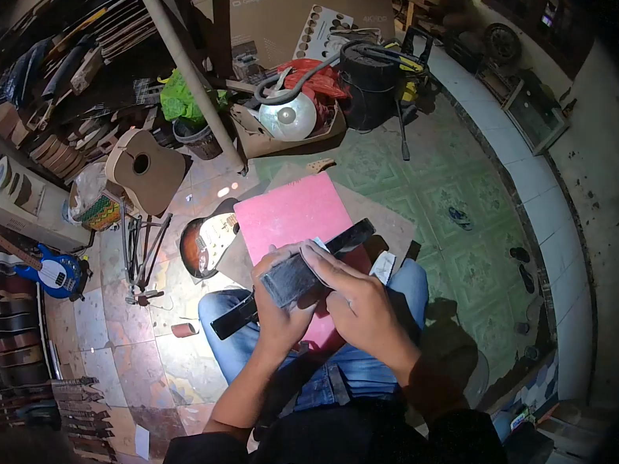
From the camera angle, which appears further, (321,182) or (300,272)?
(321,182)

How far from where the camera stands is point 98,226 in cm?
112.4

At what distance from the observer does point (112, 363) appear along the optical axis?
913 millimetres

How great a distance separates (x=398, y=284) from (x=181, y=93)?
1.270 metres

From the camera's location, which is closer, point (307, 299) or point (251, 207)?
point (307, 299)

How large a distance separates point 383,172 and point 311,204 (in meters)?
0.684

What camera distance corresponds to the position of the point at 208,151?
1.224 metres

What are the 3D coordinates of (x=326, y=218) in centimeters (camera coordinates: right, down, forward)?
(5.4, -4.2, 75.6)

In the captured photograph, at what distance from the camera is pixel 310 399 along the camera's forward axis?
420 mm

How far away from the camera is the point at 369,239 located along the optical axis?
29.24 inches

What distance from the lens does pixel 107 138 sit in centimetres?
96.8

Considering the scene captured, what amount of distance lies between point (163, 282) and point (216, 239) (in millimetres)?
400

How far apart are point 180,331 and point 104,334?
2.018 ft

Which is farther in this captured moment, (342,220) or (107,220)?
(107,220)

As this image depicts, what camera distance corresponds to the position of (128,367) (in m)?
0.922

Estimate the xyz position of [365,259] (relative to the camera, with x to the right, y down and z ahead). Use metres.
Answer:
(0.166, 0.080, 0.705)

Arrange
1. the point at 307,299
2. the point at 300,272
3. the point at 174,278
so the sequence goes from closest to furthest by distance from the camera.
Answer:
the point at 300,272 < the point at 307,299 < the point at 174,278

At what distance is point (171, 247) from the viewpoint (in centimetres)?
115.3

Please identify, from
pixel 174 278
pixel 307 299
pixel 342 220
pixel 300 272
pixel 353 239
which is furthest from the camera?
pixel 174 278

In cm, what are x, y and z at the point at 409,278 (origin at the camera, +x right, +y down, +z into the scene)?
(27.4, 12.4, 61.1)

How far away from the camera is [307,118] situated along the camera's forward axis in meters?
1.129

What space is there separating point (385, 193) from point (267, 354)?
1124 millimetres

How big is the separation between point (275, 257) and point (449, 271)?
114.3 centimetres
